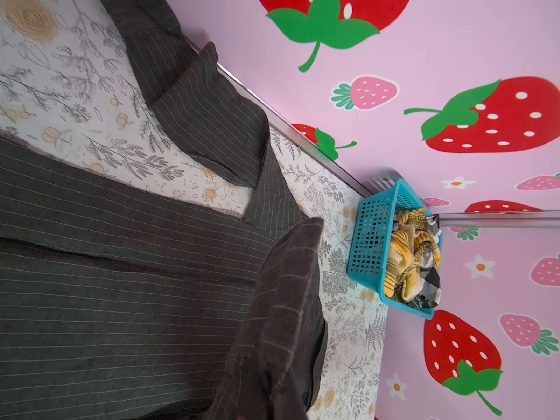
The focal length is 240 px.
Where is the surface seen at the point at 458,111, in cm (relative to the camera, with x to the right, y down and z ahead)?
(27.1, -13.8, 37.5)

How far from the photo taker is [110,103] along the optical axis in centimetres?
26.9

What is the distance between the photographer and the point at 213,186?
352 mm

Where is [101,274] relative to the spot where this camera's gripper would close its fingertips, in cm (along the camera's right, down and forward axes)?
(-19.4, 1.2, 15.8)

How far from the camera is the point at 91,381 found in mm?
242

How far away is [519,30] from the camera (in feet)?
0.873

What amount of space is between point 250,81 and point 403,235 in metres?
0.432

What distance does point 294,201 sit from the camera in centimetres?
43.5

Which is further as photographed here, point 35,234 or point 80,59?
point 80,59

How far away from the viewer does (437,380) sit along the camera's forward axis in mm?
631

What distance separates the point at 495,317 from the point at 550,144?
0.420m

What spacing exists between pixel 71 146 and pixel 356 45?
0.354m

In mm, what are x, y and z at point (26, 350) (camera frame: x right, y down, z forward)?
(-247, 127, 212)

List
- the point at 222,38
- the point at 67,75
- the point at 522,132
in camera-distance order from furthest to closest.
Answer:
the point at 522,132 > the point at 222,38 > the point at 67,75

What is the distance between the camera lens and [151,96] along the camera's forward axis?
0.296 m

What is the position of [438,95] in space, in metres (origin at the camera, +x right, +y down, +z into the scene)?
(0.229, -0.154, 0.357)

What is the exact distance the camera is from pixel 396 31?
0.955 ft

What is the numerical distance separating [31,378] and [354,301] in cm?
58.1

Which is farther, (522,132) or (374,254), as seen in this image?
(374,254)

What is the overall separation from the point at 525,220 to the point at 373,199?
1.264ft

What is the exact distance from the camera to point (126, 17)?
273 mm

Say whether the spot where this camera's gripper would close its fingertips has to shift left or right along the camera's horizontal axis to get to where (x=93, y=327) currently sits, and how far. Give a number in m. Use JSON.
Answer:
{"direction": "left", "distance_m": 0.203}

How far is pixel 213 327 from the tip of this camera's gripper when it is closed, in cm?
29.0

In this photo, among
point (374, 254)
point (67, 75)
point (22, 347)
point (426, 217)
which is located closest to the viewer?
point (22, 347)

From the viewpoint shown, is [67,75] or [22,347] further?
[67,75]

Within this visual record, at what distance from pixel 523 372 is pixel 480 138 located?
1.685 ft

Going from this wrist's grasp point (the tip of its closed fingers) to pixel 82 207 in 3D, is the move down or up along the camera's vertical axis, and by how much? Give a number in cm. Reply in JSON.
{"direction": "up", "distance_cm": 5.8}
